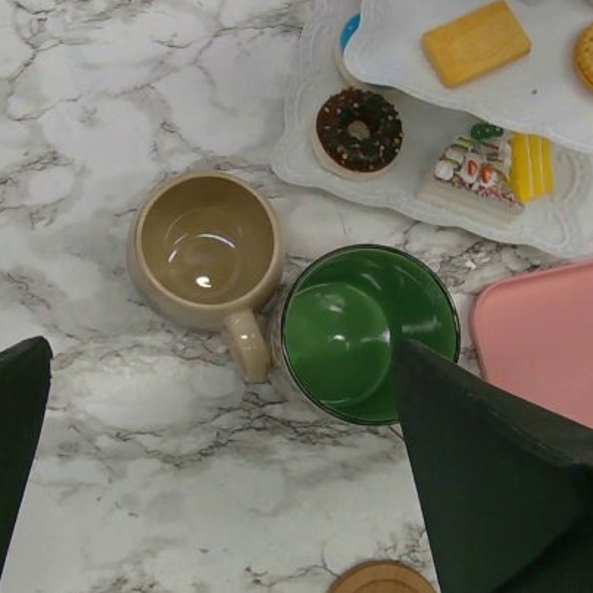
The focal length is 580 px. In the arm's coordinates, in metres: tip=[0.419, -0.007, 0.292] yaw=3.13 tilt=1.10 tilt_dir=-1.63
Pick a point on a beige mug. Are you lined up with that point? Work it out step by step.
Beige mug: at (206, 243)
Where the gripper would land, going straight down: (201, 390)
Error right in the picture ≈ 0.003 m
Error up in the picture ≈ 0.102 m
Picture right, in the arm's axes = (cos(yaw), sin(yaw)) = (cos(3.13), sin(3.13)) = (-1.000, 0.012)
Picture up, in the arm's axes = (-sin(yaw), cos(yaw)) = (-0.012, -1.000)
Move = error right × picture right + error up × picture up = 0.003 × (-1.000, 0.012) + 0.102 × (-0.012, -1.000) = (-0.004, -0.102) m
New position = tip + move = (0.419, -0.007) + (-0.004, -0.102) = (0.415, -0.109) m
Length of the move = √((-0.004)² + (-0.102)²) = 0.102 m
Lined up (within 0.02 m)? 0.102 ≥ 0.02, so no
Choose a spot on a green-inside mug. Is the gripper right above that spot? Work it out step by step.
Green-inside mug: at (364, 297)
Where the gripper would land, going straight down: (201, 390)
Error right in the picture ≈ 0.105 m
Error up in the picture ≈ 0.057 m
Picture right, in the arm's axes = (cos(yaw), sin(yaw)) = (cos(3.13), sin(3.13)) = (-1.000, 0.012)
Picture up, in the arm's axes = (-sin(yaw), cos(yaw)) = (-0.012, -1.000)
Move = error right × picture right + error up × picture up = 0.105 × (-1.000, 0.012) + 0.057 × (-0.012, -1.000) = (-0.106, -0.056) m
New position = tip + move = (0.419, -0.007) + (-0.106, -0.056) = (0.313, -0.063) m
Length of the move = √((-0.106)² + (-0.056)²) = 0.120 m
Lined up (within 0.02 m)? 0.120 ≥ 0.02, so no
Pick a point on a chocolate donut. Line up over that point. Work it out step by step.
Chocolate donut: at (356, 124)
Where the gripper would land, going straight down: (201, 390)
Error right in the picture ≈ 0.114 m
Error up in the picture ≈ 0.195 m
Picture right, in the arm's axes = (cos(yaw), sin(yaw)) = (cos(3.13), sin(3.13)) = (-1.000, 0.012)
Picture up, in the arm's axes = (-sin(yaw), cos(yaw)) = (-0.012, -1.000)
Move = error right × picture right + error up × picture up = 0.114 × (-1.000, 0.012) + 0.195 × (-0.012, -1.000) = (-0.116, -0.194) m
New position = tip + move = (0.419, -0.007) + (-0.116, -0.194) = (0.303, -0.201) m
Length of the move = √((-0.116)² + (-0.194)²) = 0.226 m
Already lined up (within 0.02 m)? 0.226 ≥ 0.02, so no
